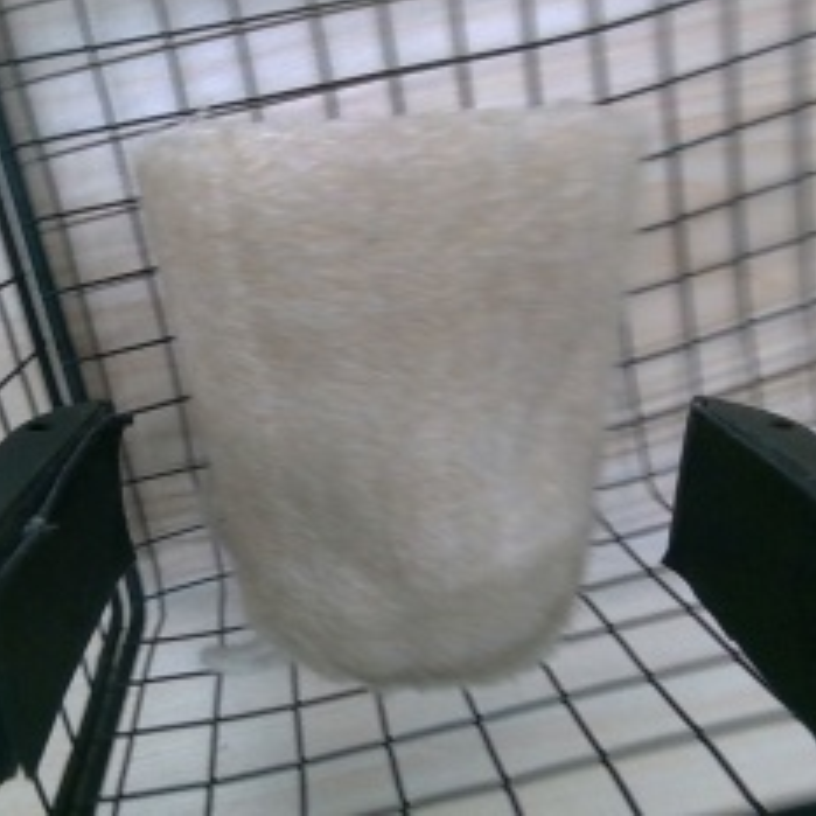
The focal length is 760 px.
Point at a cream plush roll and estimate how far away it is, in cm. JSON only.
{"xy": [390, 253], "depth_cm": 8.0}
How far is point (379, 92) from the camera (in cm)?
13.9
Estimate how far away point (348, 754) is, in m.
0.177
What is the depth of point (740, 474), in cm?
8.5
